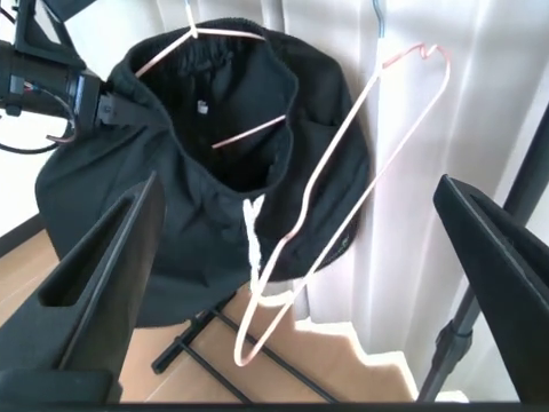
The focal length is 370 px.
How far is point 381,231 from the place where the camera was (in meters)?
0.857

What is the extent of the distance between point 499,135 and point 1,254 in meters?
2.008

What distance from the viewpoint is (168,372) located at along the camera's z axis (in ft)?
4.247

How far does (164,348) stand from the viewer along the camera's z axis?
4.478 feet

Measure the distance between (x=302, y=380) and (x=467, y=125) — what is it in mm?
982

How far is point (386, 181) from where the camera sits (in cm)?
75.8

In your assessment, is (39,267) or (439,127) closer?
(439,127)

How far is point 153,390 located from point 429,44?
129.9 cm

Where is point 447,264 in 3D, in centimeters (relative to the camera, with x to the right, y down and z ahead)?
(39.3, 13.4, 82.5)

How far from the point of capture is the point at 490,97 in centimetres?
54.6

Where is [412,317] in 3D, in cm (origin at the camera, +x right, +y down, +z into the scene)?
(40.7, 33.0, 107.5)

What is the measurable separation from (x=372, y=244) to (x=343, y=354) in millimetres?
595

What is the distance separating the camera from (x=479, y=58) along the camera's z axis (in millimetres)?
526

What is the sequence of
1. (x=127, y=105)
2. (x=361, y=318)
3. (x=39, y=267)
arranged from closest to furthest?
(x=127, y=105)
(x=361, y=318)
(x=39, y=267)

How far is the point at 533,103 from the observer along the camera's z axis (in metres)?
0.501

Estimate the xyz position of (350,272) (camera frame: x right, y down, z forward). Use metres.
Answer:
(0.230, 0.203, 1.106)

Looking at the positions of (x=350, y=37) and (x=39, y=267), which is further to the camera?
(x=39, y=267)

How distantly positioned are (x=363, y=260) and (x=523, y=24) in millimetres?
646

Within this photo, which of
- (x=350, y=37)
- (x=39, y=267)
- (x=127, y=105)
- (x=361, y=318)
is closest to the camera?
(x=127, y=105)

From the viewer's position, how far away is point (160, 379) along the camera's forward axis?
1.276m

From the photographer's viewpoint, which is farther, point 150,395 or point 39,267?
point 39,267

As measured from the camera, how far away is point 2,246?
168.5 cm

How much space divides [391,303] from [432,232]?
1.011 feet
